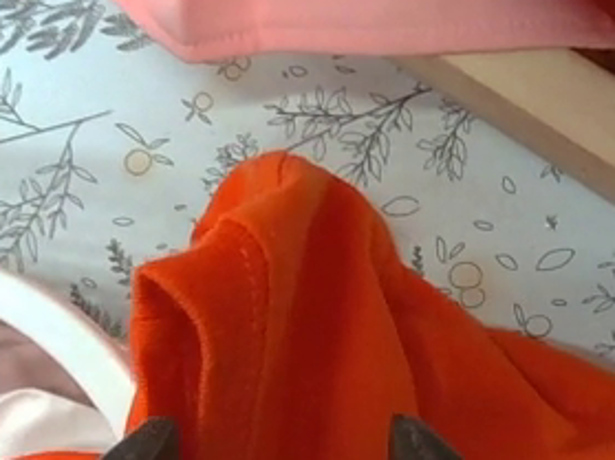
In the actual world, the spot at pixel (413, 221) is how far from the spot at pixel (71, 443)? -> about 113 millimeters
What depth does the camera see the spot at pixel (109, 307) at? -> about 271 millimeters
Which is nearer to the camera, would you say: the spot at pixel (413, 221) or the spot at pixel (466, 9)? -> the spot at pixel (466, 9)
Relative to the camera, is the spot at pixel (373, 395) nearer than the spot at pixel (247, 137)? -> yes
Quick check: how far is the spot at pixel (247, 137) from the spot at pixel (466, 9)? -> about 88 millimeters
